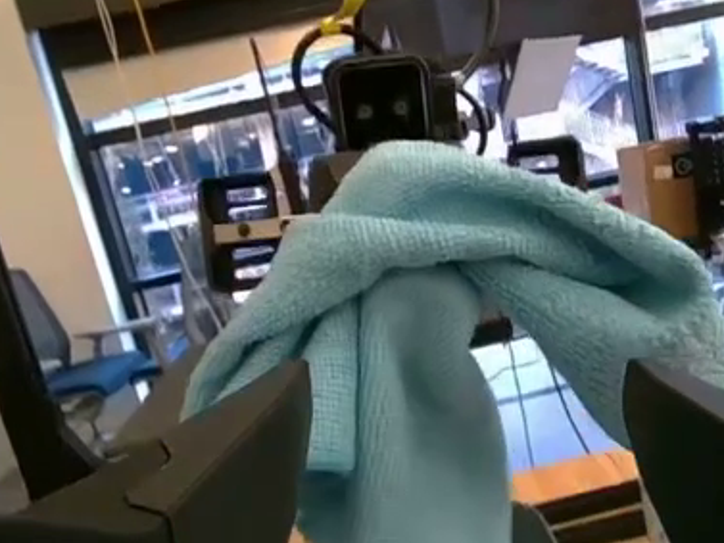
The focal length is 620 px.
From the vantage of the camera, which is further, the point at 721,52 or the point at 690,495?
the point at 721,52

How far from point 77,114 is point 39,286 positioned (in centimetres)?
97.6

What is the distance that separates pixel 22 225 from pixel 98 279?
468mm

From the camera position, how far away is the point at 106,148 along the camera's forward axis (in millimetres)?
3625

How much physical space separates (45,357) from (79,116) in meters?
1.358

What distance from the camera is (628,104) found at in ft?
11.237

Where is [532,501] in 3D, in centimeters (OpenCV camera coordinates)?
(20.9, 28.1, 73.9)

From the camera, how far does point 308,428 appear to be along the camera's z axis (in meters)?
0.102

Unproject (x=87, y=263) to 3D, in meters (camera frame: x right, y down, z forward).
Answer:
(-1.485, -0.041, 3.519)

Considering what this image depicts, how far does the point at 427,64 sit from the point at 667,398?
0.847 feet

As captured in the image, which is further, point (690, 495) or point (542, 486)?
point (542, 486)

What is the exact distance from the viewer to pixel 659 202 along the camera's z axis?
87.70 inches

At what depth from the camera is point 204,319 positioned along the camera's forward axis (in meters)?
3.364

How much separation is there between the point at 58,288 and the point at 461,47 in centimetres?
257.2

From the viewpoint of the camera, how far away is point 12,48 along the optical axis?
10.945 feet

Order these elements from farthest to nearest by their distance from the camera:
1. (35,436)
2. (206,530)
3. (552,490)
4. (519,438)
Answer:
1. (519,438)
2. (552,490)
3. (35,436)
4. (206,530)

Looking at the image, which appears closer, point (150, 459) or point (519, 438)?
point (150, 459)

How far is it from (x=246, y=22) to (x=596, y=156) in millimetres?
2096

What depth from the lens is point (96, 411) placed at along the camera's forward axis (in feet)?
10.190

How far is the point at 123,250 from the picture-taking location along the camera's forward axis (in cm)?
370.6

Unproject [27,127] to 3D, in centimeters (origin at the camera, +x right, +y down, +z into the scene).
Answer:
(-173.3, -75.1, 339.6)

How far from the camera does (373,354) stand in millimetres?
134

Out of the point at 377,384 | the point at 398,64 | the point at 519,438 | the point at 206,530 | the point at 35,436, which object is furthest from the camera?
the point at 519,438
